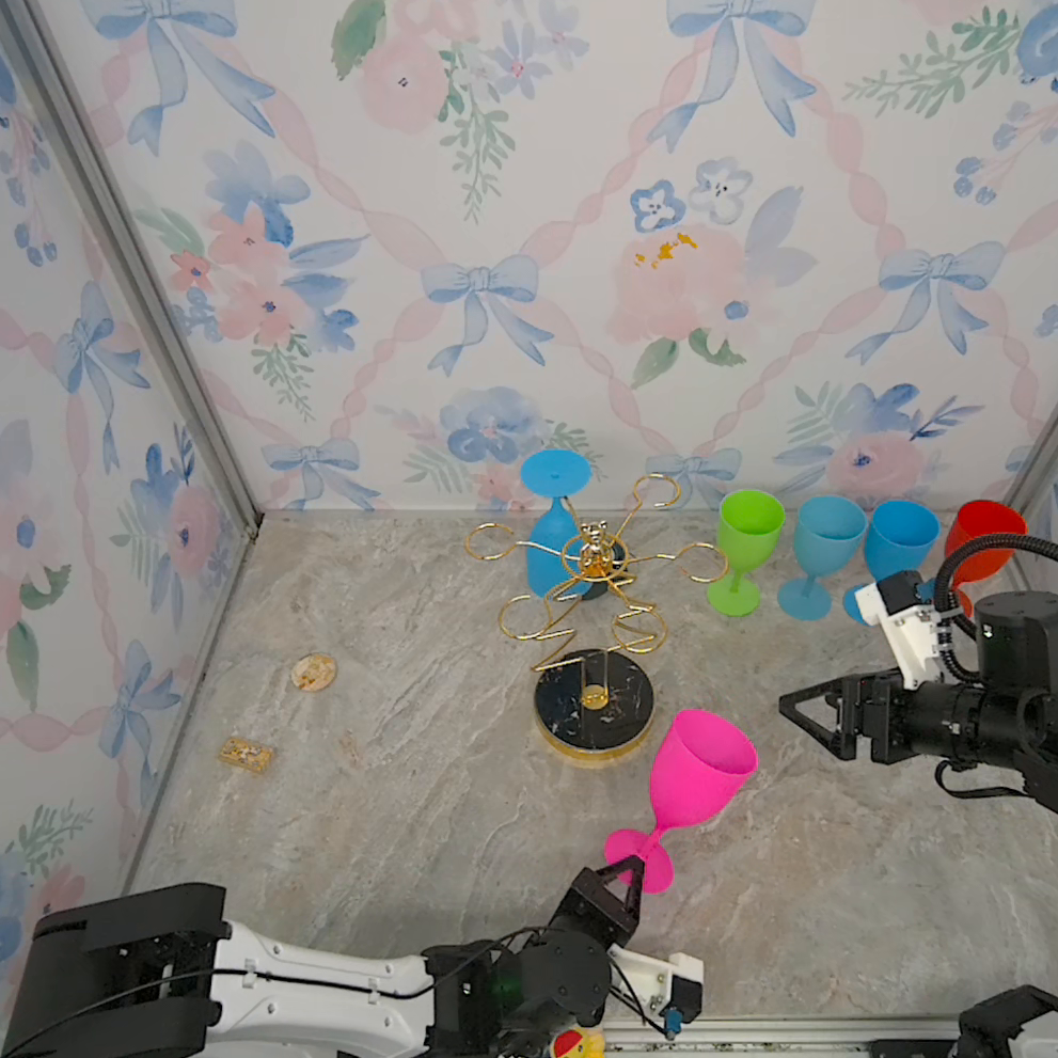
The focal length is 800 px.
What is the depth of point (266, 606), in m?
1.126
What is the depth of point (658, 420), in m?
1.142
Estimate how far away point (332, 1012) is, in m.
0.515
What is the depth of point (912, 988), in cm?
81.6
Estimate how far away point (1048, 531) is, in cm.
118.7
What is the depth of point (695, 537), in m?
1.214
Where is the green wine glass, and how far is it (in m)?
(751, 524), 1.006 m
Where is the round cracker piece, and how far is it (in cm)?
(312, 673), 104.5 cm
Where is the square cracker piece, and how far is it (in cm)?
(257, 758), 95.9 cm
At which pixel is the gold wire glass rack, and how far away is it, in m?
(585, 631), 1.099 m
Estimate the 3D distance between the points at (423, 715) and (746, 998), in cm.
49.5
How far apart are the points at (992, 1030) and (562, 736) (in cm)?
51.8
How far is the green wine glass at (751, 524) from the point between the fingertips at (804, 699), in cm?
35.4
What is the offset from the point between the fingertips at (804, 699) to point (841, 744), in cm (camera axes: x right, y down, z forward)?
0.4, 2.3, -9.0
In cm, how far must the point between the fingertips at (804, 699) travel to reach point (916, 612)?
13.1
